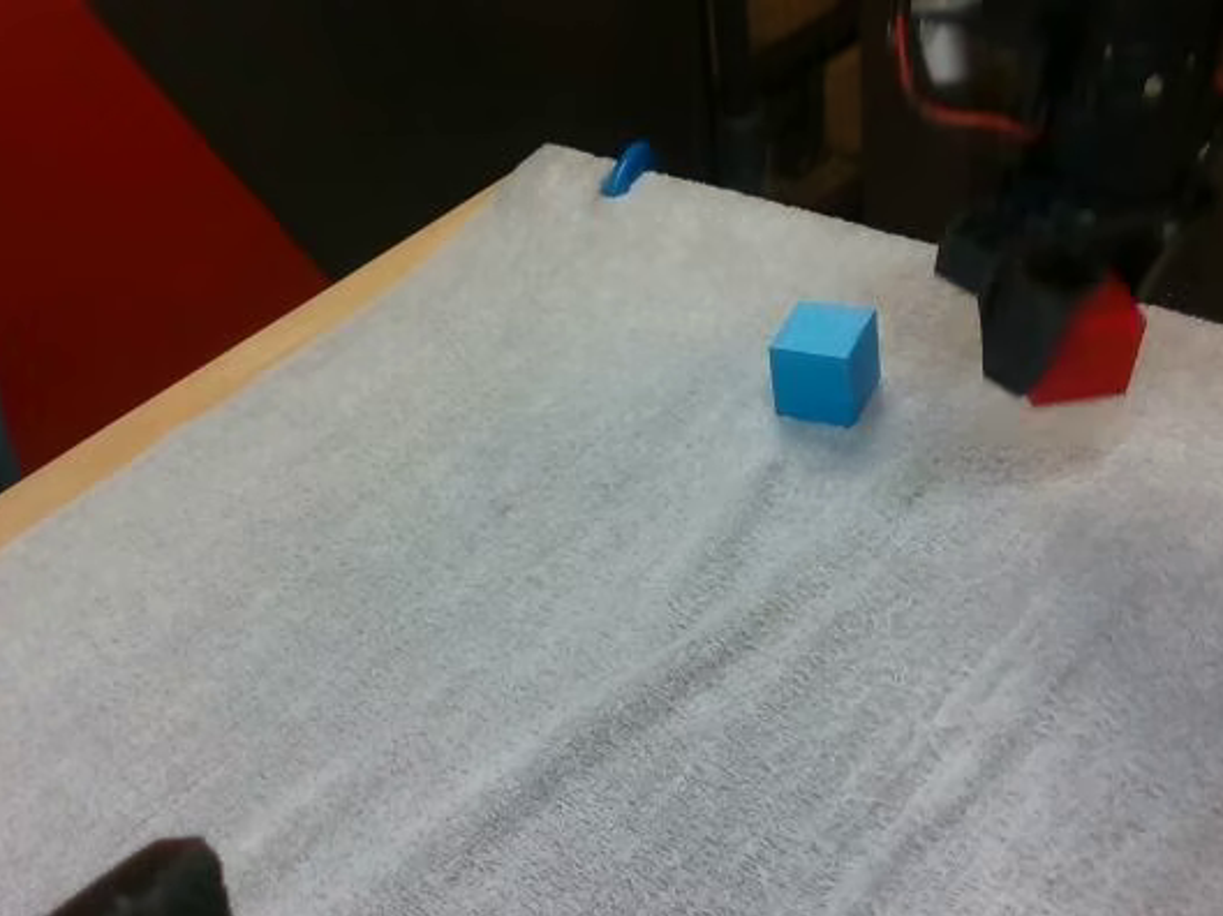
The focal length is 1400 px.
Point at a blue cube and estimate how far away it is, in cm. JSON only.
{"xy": [826, 352], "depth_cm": 60.9}
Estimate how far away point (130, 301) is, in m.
0.954
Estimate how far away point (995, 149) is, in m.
0.512
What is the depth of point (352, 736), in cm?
52.2
